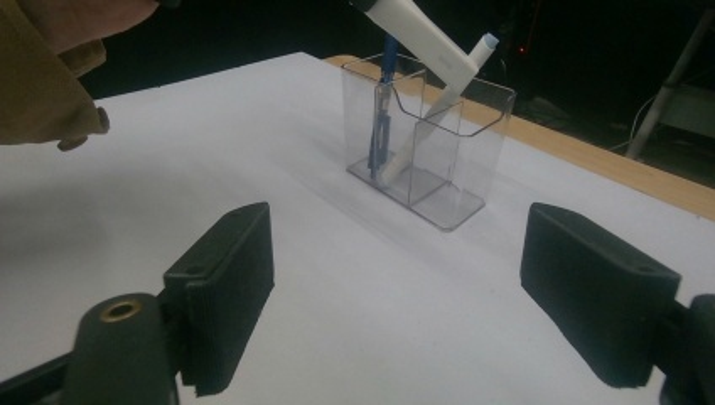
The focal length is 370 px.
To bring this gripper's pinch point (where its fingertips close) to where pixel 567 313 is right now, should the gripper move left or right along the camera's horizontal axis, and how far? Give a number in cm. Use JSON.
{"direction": "right", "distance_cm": 3.6}

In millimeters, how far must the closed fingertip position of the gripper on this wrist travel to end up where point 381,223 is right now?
190

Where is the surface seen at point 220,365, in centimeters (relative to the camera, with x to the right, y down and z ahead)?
(-2.5, 2.9, 6.5)

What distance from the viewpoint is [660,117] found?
53.43 inches

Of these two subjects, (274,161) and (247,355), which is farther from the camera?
(274,161)

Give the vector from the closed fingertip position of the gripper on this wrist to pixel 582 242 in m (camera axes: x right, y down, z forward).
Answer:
(0.036, 0.001, -0.040)

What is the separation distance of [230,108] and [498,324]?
0.40 metres

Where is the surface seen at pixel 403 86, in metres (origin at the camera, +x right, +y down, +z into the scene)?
(0.040, -0.099, 0.316)

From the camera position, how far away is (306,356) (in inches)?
8.29

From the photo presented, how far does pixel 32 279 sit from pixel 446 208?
29.9cm

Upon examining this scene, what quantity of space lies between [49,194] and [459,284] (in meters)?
0.36

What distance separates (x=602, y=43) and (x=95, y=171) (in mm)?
1890

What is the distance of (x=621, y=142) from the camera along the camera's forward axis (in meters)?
1.63

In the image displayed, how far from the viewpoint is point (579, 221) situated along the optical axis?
0.08 m

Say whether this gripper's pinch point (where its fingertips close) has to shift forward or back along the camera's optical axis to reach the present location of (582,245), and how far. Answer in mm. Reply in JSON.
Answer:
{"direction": "back", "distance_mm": 40}

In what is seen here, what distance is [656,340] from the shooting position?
2.48 inches

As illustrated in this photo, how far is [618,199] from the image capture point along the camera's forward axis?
328 millimetres

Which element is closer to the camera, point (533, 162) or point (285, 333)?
point (285, 333)

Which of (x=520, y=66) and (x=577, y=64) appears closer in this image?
(x=577, y=64)

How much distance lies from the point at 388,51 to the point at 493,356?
0.822 ft

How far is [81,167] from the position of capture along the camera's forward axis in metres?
0.36

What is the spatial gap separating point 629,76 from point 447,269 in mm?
1740

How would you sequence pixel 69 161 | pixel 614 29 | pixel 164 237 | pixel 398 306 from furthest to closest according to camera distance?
pixel 614 29, pixel 69 161, pixel 164 237, pixel 398 306

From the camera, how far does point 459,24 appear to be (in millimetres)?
1531

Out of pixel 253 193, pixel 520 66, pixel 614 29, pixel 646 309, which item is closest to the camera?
pixel 646 309

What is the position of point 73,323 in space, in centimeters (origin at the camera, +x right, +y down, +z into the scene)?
(-17.7, 7.5, 22.6)

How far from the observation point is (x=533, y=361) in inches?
8.17
